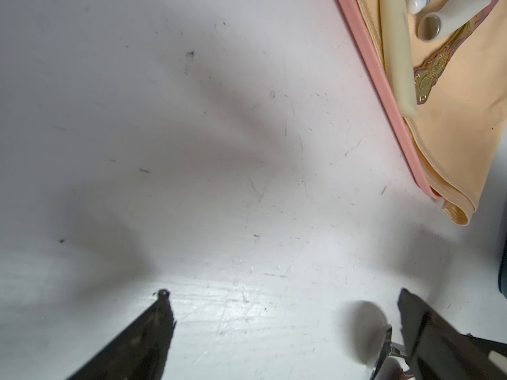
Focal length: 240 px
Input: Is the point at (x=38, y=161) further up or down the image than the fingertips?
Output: Up.
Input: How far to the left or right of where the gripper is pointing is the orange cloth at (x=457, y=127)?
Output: Right 16.1 cm.
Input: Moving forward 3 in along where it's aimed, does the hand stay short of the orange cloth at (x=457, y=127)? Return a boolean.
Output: True
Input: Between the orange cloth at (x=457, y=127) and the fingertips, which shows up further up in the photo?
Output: The orange cloth at (x=457, y=127).
